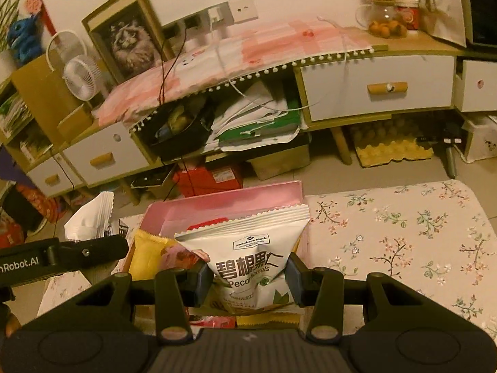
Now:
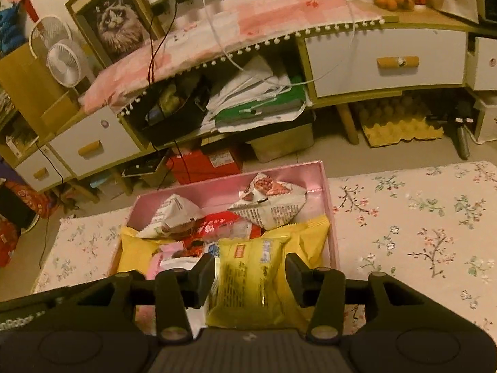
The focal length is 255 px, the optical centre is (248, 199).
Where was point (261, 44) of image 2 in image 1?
[261, 72]
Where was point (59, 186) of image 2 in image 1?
[70, 193]
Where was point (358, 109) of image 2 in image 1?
[353, 131]
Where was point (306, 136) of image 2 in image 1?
[302, 156]
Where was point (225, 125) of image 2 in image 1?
[227, 145]
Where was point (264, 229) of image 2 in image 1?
hidden
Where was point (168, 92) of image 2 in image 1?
[176, 112]
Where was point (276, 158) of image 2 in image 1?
[274, 176]
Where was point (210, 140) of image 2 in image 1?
[213, 158]
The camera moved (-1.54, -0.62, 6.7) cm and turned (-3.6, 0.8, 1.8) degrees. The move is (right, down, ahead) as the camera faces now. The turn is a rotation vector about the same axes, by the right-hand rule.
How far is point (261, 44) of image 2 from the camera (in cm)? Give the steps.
Same point in image 1: (261, 72)
Lens distortion: too large to triangulate
Estimated depth ≈ 50.5 cm
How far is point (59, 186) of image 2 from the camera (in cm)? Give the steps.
Same point in image 1: (70, 193)
Lens distortion: too large to triangulate
Estimated depth ≈ 97.8 cm
